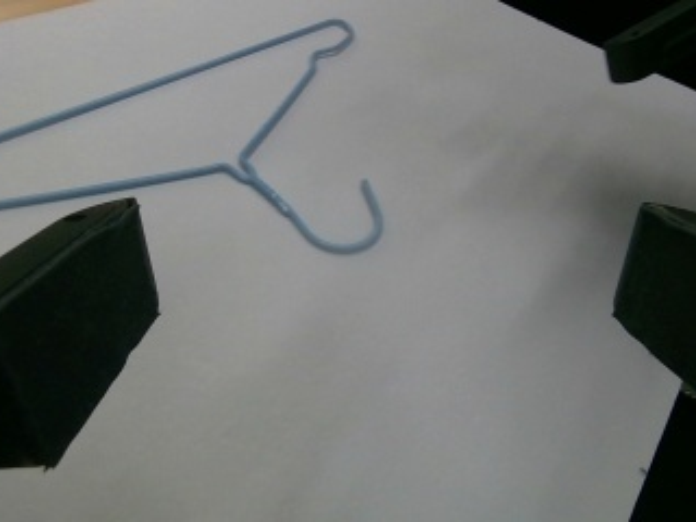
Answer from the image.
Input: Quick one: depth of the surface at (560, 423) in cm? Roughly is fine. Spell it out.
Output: Twenty-two centimetres
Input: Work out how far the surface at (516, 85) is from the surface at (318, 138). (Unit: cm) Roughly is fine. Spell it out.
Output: Twenty centimetres
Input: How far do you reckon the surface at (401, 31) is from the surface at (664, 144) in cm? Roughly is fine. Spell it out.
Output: Twenty-five centimetres
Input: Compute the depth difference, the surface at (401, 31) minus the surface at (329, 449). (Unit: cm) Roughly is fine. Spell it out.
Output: Twenty-four centimetres
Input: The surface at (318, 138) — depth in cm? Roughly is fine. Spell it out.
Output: Thirty-two centimetres
